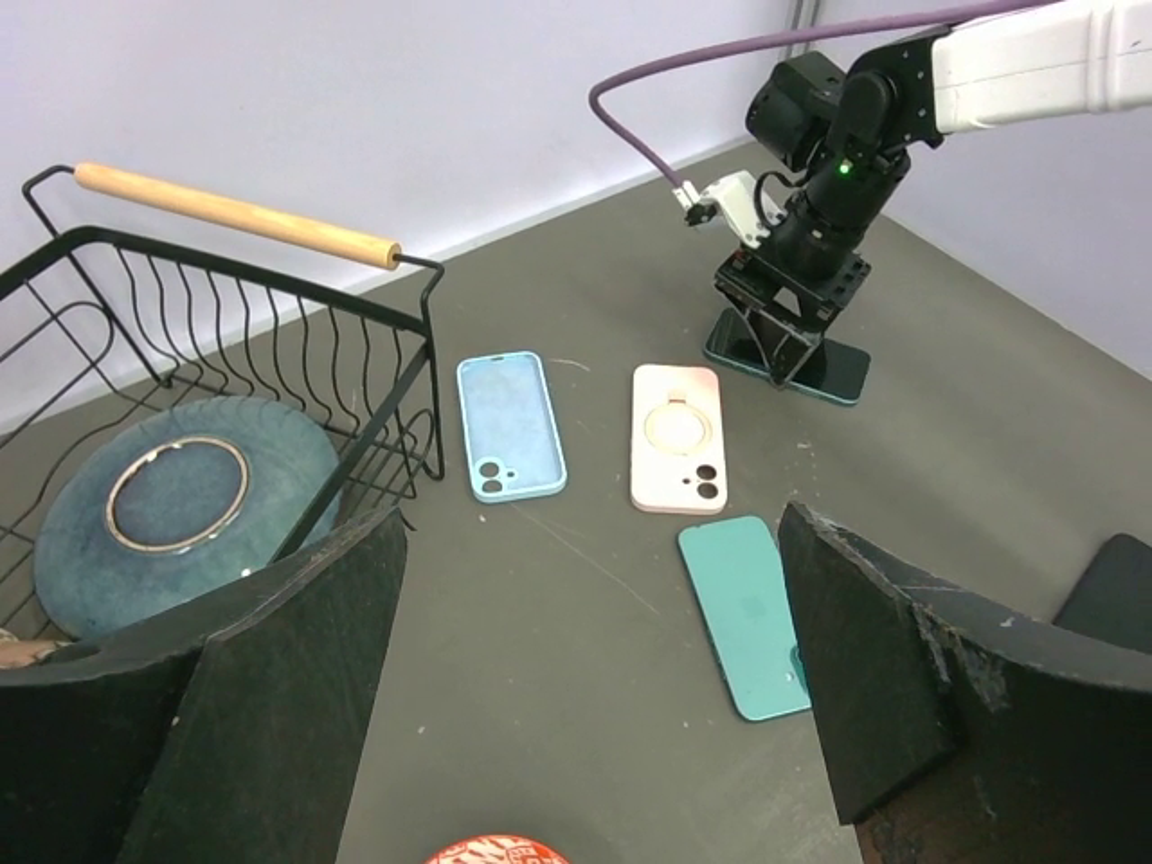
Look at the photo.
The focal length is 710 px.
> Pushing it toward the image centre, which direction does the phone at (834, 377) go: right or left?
Left.
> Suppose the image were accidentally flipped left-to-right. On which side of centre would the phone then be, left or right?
Left.
